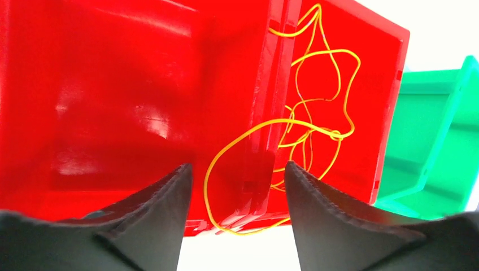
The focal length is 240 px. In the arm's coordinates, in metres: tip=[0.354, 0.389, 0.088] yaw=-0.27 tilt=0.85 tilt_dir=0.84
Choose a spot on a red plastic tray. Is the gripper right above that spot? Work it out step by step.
Red plastic tray: at (140, 79)
Going straight down, the gripper lands at: (237, 165)
Offset right in the image ≈ -0.047 m
Offset up in the image ≈ 0.054 m
Image right, in the arm's axes = (cos(yaw), sin(yaw)) = (cos(-0.27), sin(-0.27)) = (0.964, -0.267)
Image up, in the arm's axes = (-sin(yaw), cos(yaw)) = (0.267, 0.964)
Move = offset right × image right + offset up × image up = -0.047 × (0.964, -0.267) + 0.054 × (0.267, 0.964) = (-0.031, 0.065) m
Goal = tip + move = (0.354, 0.389) + (-0.031, 0.065) = (0.323, 0.454) m
Distance to move = √((-0.031)² + 0.065²) = 0.072 m
Lined up (within 0.02 m)? 0.072 ≥ 0.02, so no
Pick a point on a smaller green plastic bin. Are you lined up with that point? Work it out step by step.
Smaller green plastic bin: at (431, 162)
Going straight down, the gripper lands at: (237, 165)
Offset right in the image ≈ 0.202 m
Offset up in the image ≈ -0.020 m
Image right, in the arm's axes = (cos(yaw), sin(yaw)) = (cos(-0.27), sin(-0.27)) = (0.964, -0.267)
Image up, in the arm's axes = (-sin(yaw), cos(yaw)) = (0.267, 0.964)
Move = offset right × image right + offset up × image up = 0.202 × (0.964, -0.267) + (-0.020) × (0.267, 0.964) = (0.189, -0.073) m
Goal = tip + move = (0.354, 0.389) + (0.189, -0.073) = (0.543, 0.316) m
Distance to move = √(0.189² + (-0.073)²) = 0.203 m
Lined up (within 0.02 m)? 0.203 ≥ 0.02, so no
